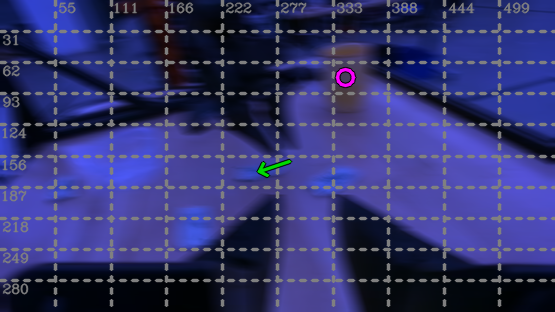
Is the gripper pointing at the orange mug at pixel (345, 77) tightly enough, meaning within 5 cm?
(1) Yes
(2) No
(2)
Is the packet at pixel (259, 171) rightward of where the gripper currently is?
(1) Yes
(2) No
(2)
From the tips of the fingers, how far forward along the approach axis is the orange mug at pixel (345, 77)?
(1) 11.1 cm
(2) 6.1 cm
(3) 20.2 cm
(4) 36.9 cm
(4)
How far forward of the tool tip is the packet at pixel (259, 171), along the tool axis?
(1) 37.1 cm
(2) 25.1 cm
(2)
